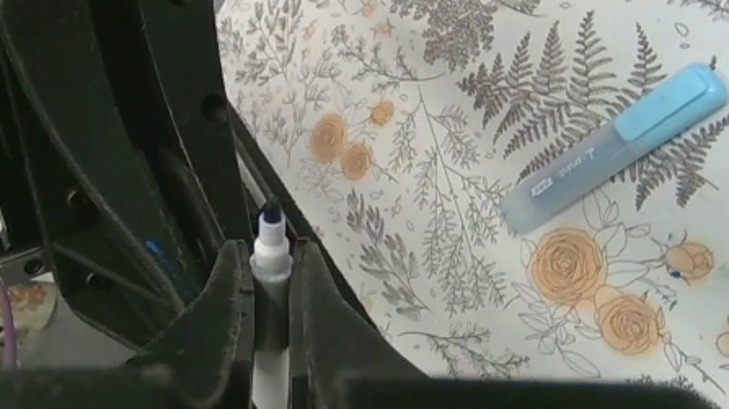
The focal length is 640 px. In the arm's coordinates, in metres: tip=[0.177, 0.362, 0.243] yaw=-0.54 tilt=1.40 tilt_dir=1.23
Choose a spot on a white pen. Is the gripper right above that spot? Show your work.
White pen: at (273, 261)
Where the gripper would land: (671, 356)
Gap right in the picture ≈ 0.022 m, after correcting for the viewing angle (in raw pixels, the point is left of the landing spot)
Gap up in the picture ≈ -0.010 m, after correcting for the viewing angle (in raw pixels, the point is above the landing spot)
Picture right, in the arm's axes = (cos(yaw), sin(yaw)) = (cos(-0.54), sin(-0.54)) = (0.858, -0.514)
Picture up, in the arm's axes = (-sin(yaw), cos(yaw)) = (0.514, 0.858)
Move = gap right · picture right + gap up · picture up = 0.022 · (0.858, -0.514) + (-0.010) · (0.514, 0.858) = (0.014, -0.020) m
Target = tip + move = (0.177, 0.362) + (0.014, -0.020) = (0.191, 0.342) m
Distance to move = √(0.014² + (-0.020)²) = 0.024 m
Lined up (within 0.02 m)? 0.024 ≥ 0.02, so no
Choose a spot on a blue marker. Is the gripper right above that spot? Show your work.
Blue marker: at (693, 93)
Where the gripper would land: (671, 356)
Gap right in the picture ≈ 0.043 m
Gap up in the picture ≈ 0.106 m
Picture right, in the arm's axes = (cos(yaw), sin(yaw)) = (cos(-0.54), sin(-0.54)) = (0.858, -0.514)
Picture up, in the arm's axes = (-sin(yaw), cos(yaw)) = (0.514, 0.858)
Move = gap right · picture right + gap up · picture up = 0.043 · (0.858, -0.514) + 0.106 · (0.514, 0.858) = (0.091, 0.069) m
Target = tip + move = (0.177, 0.362) + (0.091, 0.069) = (0.268, 0.431) m
Distance to move = √(0.091² + 0.069²) = 0.114 m
Lined up (within 0.02 m)? 0.114 ≥ 0.02, so no
